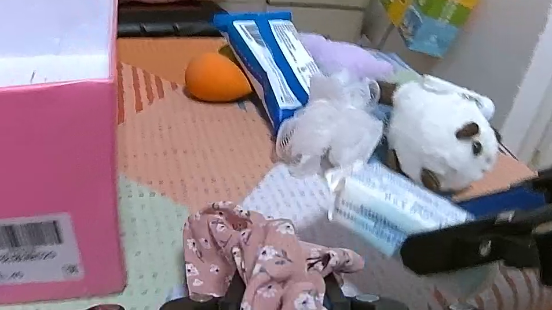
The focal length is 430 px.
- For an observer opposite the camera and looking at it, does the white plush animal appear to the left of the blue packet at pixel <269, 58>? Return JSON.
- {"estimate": "yes"}
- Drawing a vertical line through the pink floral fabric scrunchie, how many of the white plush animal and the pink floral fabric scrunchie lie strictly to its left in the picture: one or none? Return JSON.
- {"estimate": "none"}
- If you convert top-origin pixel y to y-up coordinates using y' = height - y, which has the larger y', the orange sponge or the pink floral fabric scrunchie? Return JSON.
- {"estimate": "the orange sponge"}
